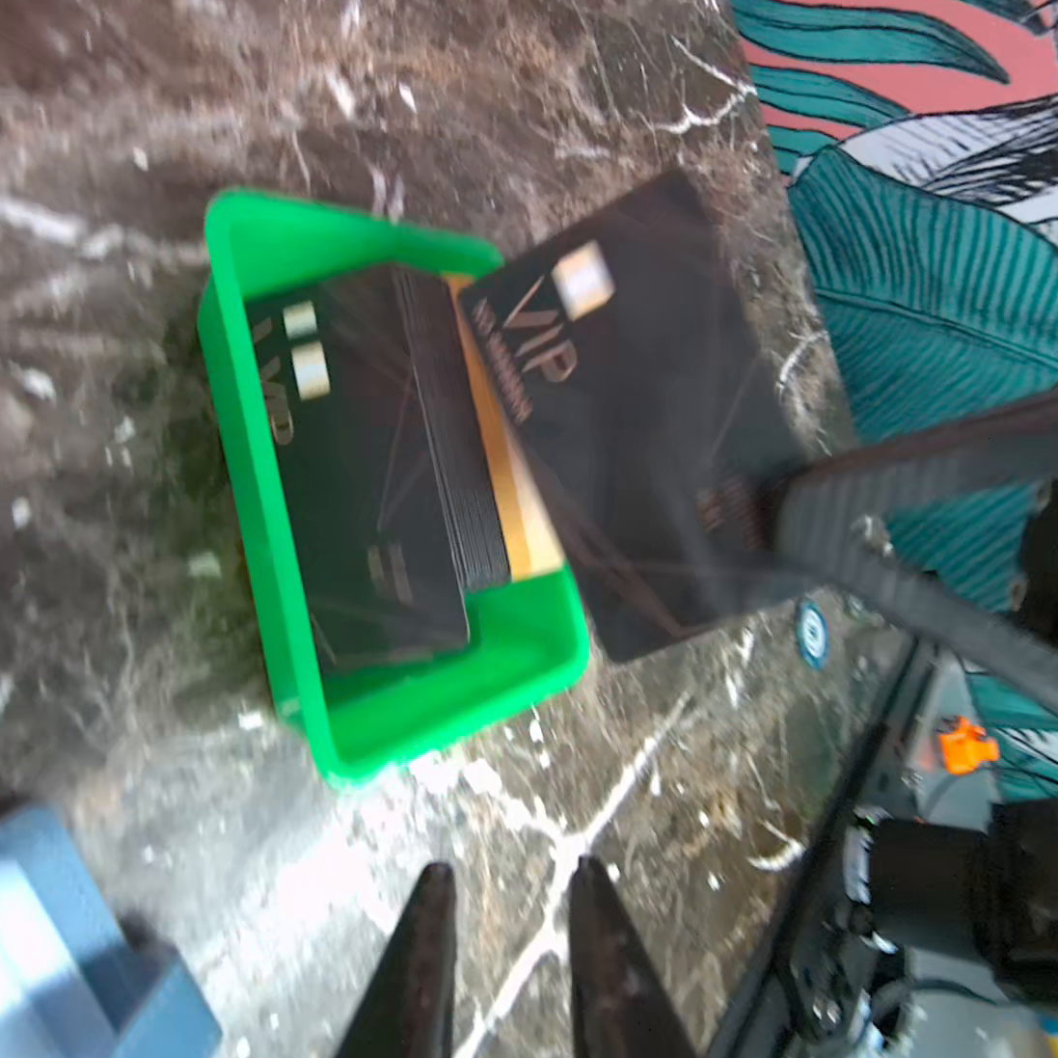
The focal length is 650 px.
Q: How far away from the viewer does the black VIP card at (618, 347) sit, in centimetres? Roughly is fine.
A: Around 14cm.
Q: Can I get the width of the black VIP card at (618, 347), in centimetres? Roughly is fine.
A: Around 5cm.
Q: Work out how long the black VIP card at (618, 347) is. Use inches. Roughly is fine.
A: Around 3in.
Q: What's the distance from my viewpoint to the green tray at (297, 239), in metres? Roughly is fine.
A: Around 0.16m.
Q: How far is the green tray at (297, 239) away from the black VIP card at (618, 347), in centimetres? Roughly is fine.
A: Around 9cm.
